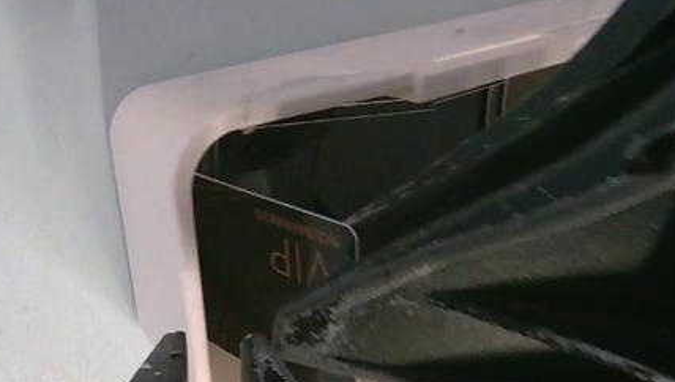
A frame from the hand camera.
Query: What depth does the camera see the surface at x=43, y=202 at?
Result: 0.181 m
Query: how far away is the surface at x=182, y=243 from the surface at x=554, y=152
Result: 0.078 m
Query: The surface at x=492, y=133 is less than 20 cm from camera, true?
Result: yep
